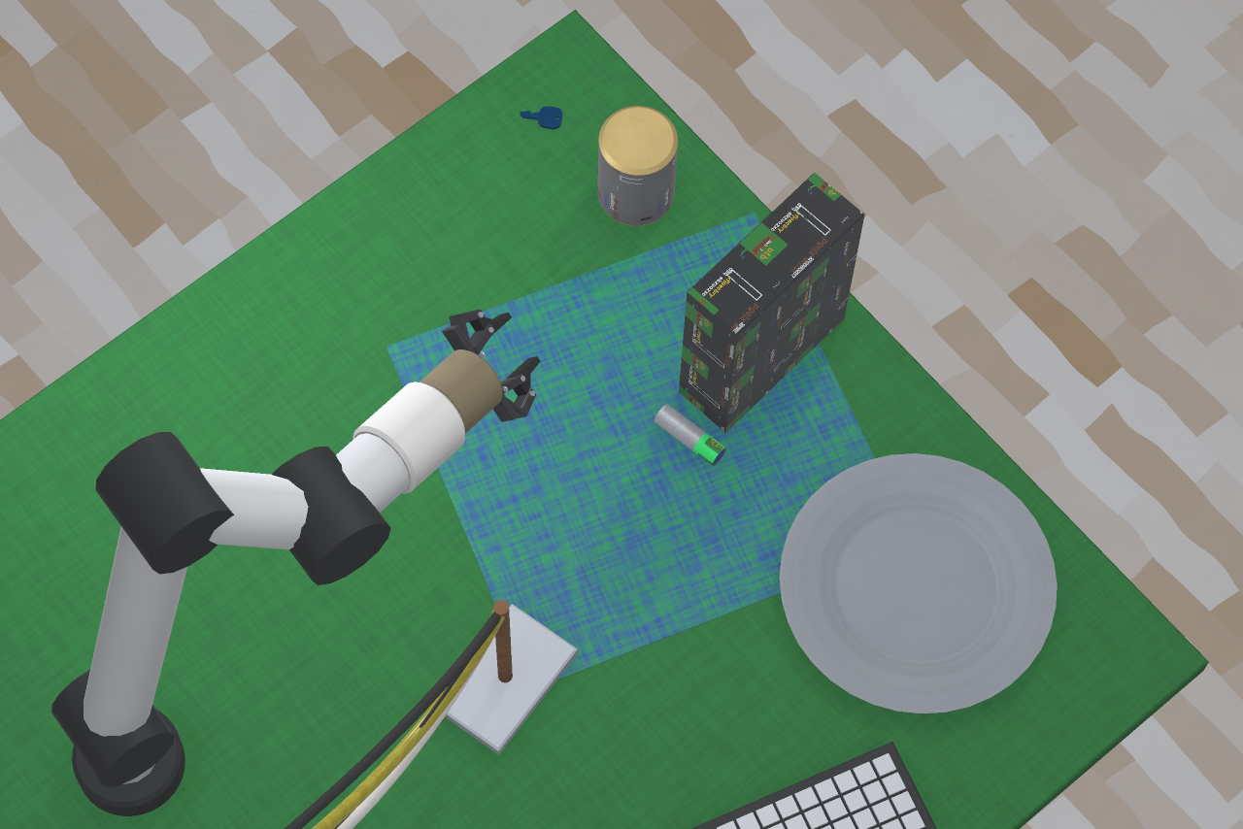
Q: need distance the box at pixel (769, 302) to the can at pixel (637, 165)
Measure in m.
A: about 0.25 metres
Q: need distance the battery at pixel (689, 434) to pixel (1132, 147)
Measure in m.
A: about 1.32 metres
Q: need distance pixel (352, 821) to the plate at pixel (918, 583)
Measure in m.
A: about 0.58 metres
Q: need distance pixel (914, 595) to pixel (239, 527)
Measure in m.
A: about 0.73 metres
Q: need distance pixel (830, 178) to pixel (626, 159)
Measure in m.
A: about 1.11 metres
